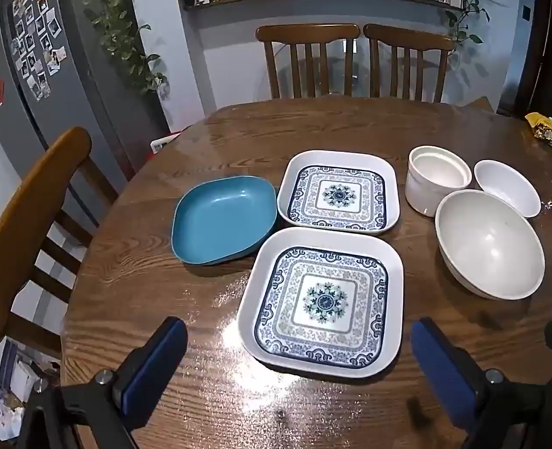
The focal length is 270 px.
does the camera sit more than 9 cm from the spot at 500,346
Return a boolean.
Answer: true
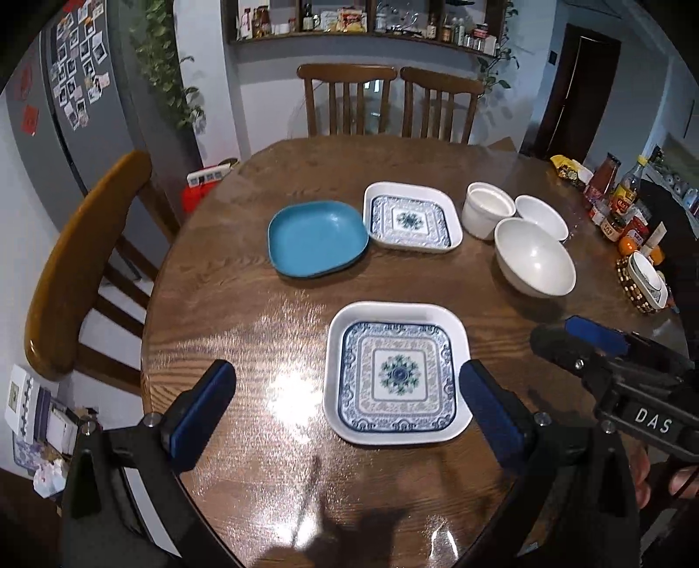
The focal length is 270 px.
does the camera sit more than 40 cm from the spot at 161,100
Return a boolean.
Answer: true
